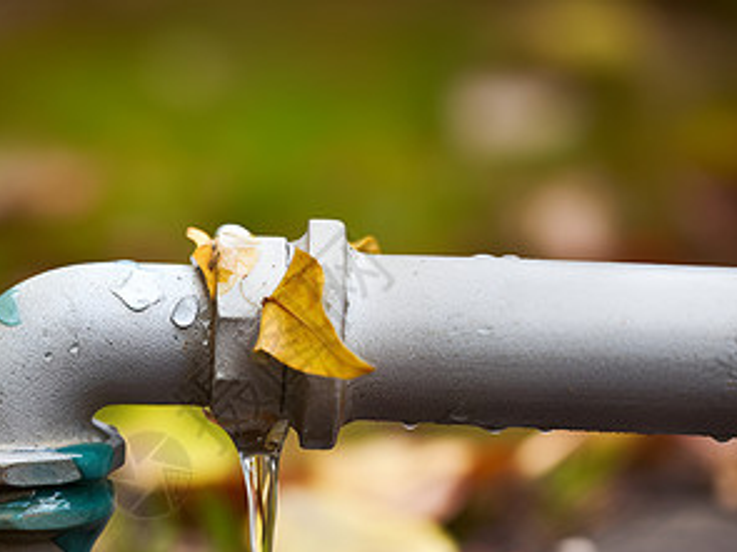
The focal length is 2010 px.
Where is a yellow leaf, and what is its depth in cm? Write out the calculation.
Location: (306, 325)
Endpoints: (286, 271), (328, 375)
Size in the image = sqrt((328 - 286)^2 + (375 - 271)^2) = 112 px
Physical size: about 2.5 cm
Distance = focal length * physical size / size in the image = 2010 * 2.5 / 112 = 44.9 cm
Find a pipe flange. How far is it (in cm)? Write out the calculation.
Location: (316, 390)
Endpoints: (313, 448), (333, 221)
Size in the image = sqrt((333 - 313)^2 + (448 - 221)^2) = 228 px
Physical size: about 5.1 cm
Distance = focal length * physical size / size in the image = 2010 * 5.1 / 228 = 45.0 cm
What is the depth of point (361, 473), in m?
0.73
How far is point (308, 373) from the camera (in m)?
0.44
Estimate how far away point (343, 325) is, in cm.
44.9
